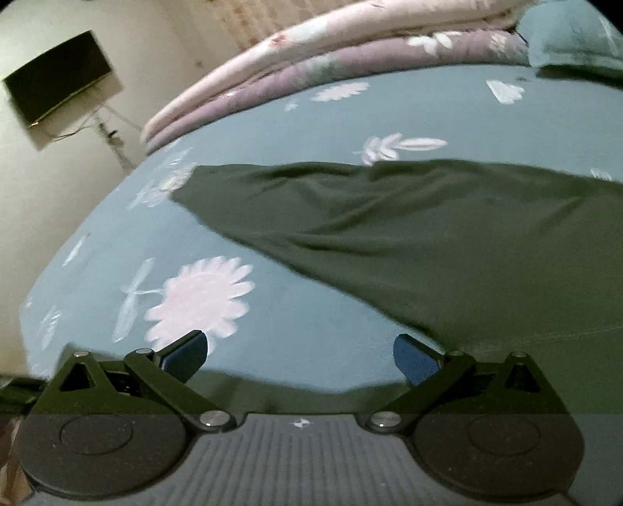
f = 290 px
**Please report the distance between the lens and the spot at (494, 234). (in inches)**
7.6

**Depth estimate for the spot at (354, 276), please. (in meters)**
0.225

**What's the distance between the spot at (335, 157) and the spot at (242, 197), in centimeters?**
14.5

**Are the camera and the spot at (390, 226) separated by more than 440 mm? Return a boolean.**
False

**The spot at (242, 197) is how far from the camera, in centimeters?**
40.7

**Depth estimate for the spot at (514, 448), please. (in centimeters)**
3.8

